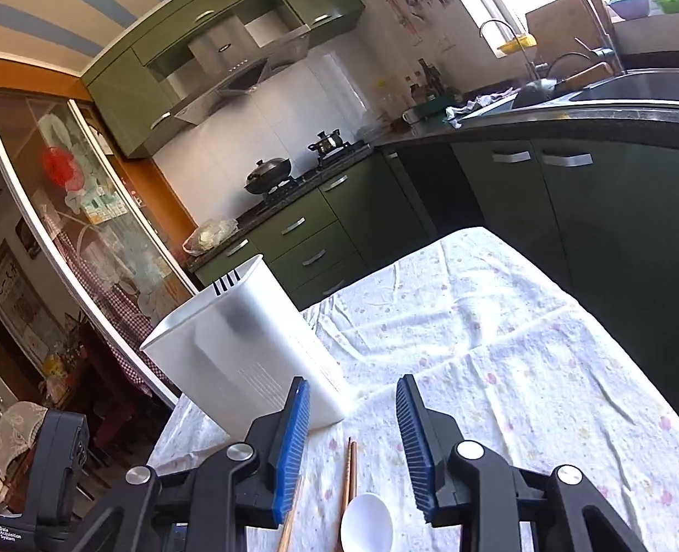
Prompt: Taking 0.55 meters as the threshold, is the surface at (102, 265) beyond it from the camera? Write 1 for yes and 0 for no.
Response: 1

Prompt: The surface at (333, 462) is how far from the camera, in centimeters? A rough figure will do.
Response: 25 centimeters

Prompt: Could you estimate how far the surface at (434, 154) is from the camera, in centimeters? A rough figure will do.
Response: 111 centimeters

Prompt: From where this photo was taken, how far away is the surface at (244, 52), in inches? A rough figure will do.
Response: 68 inches

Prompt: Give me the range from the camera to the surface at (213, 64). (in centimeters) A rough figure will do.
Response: 172 centimeters

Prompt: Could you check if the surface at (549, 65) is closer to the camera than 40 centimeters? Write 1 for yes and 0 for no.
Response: 0

